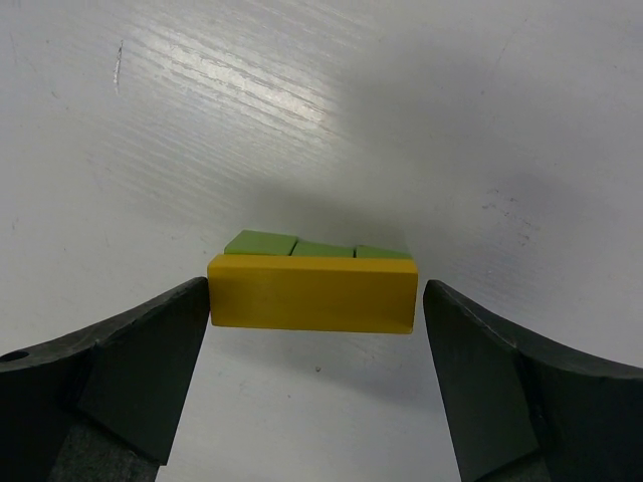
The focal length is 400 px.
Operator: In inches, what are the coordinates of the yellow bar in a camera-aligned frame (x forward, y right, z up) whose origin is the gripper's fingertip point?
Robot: [-0.3, -0.8, 0.0]
